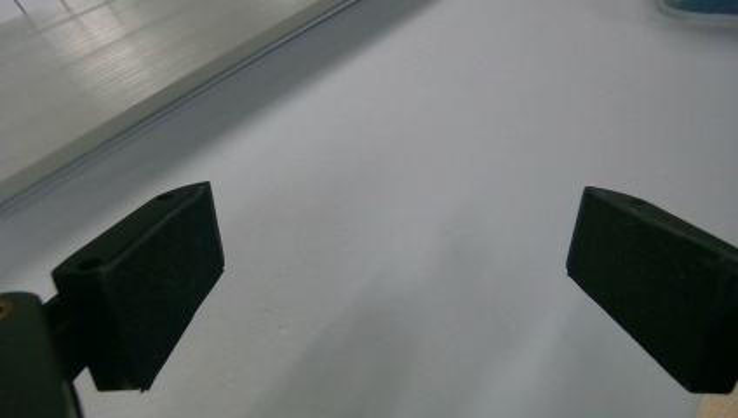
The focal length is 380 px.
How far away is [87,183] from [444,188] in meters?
0.179

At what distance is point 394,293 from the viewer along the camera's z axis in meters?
0.152

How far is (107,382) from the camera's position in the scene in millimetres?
66

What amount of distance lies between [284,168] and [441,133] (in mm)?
83

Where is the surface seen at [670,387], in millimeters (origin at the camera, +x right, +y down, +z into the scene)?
(104, 61, 129)

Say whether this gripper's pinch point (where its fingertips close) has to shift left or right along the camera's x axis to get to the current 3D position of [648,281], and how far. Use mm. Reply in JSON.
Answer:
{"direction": "right", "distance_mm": 43}

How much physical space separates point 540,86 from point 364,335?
0.172 metres

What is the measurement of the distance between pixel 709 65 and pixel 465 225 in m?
0.191

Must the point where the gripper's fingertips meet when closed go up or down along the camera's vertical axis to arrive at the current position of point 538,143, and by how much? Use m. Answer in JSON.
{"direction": "up", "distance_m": 0.035}

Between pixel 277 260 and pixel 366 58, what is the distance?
0.144 m

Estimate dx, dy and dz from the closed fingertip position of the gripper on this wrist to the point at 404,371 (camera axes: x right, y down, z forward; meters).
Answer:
(0.003, 0.056, 0.024)

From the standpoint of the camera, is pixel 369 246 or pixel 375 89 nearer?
pixel 369 246

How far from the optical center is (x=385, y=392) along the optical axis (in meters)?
0.132

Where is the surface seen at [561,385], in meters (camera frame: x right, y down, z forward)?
(0.067, 0.061, 0.130)

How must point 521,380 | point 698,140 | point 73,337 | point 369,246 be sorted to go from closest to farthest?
1. point 73,337
2. point 521,380
3. point 369,246
4. point 698,140

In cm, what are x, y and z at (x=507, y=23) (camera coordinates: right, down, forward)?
(9.3, -12.5, 25.3)

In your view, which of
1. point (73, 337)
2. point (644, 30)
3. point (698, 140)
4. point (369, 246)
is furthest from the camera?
point (644, 30)

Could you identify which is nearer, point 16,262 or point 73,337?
point 73,337

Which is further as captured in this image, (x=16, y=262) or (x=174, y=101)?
(x=174, y=101)

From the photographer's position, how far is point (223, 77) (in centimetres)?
23.0

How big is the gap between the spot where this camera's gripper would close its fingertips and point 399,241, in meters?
0.054

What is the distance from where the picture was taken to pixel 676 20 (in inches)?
9.75

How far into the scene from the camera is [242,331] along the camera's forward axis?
0.146 m

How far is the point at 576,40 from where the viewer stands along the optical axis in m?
0.240

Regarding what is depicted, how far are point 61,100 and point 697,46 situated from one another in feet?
1.234

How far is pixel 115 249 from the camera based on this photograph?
6.6cm

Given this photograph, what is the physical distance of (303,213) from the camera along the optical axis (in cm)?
17.5
